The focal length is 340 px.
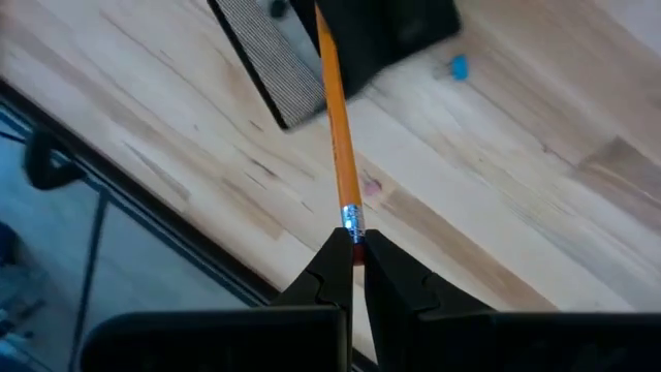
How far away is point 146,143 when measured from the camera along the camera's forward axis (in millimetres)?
380

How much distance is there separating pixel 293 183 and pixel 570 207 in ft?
0.78

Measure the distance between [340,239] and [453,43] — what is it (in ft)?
0.64

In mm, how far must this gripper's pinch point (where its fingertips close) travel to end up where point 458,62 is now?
180

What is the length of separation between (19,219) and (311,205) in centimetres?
301.9

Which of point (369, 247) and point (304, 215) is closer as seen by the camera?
point (369, 247)

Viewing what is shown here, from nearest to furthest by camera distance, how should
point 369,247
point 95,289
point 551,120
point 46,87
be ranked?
1. point 369,247
2. point 551,120
3. point 46,87
4. point 95,289

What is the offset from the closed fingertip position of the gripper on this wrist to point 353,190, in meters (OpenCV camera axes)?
(-0.003, -0.018, 0.009)

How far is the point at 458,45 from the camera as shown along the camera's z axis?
0.756ft

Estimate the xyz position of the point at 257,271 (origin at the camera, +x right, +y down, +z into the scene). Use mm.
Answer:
(-94, 104, 421)

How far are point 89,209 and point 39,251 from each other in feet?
3.11

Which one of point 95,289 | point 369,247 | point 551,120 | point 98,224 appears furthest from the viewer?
point 95,289

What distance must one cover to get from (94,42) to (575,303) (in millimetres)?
525

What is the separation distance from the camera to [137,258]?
2091 millimetres

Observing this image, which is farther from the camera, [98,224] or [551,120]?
[98,224]

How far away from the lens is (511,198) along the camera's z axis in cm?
26.9

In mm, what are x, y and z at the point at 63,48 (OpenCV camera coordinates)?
(-288, -151, 354)

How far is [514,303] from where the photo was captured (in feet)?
1.04

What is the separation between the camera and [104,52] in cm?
33.8

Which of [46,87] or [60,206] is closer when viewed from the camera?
[46,87]

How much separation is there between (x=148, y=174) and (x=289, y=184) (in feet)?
0.63

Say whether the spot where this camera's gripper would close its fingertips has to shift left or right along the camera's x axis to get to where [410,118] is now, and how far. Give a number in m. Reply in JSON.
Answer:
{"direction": "right", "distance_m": 0.052}

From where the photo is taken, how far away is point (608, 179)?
238 millimetres

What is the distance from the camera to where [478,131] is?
253mm

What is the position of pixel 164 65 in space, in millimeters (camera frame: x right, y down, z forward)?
(-162, -119, 321)

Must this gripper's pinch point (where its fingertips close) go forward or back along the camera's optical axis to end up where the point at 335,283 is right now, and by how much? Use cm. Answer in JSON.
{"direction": "back", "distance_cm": 4.1}

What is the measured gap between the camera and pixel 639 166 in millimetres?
228
